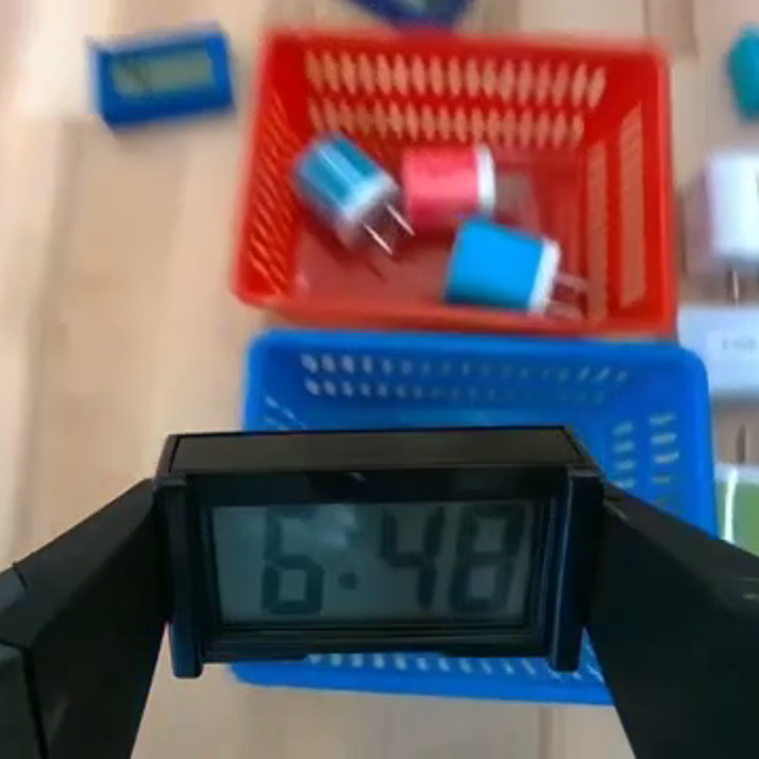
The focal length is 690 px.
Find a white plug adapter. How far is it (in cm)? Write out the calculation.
Position in the image: (741, 338)
Edge pixels: (739, 307), (742, 402)
Span in pixels = sqrt((742 - 739)^2 + (402 - 307)^2) = 95 px
True span ≈ 3.7 cm
Distance from the camera = focal length * true span / span in pixels = 690 * 3.7 / 95 = 26.9 cm
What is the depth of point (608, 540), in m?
0.089
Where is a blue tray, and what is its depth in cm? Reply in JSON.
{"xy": [334, 380], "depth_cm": 26.2}
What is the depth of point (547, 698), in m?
0.209
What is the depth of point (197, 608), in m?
0.095
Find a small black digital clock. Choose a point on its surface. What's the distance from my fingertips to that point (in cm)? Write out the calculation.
Where the fingertips would meet: pixel (373, 505), depth ≈ 11.0 cm
Small black digital clock: pixel (367, 540), depth ≈ 9.3 cm
Forward = object depth - fingertip depth = 9.3 - 11.0 = -1.7 cm
Right of the fingertips ≈ -0.2 cm
Down from the fingertips ≈ 0.2 cm
Distance = sqrt(forward^2 + right^2 + down^2) = sqrt((-1.7)^2 + (-0.2)^2 + 0.2^2) = 1.7 cm
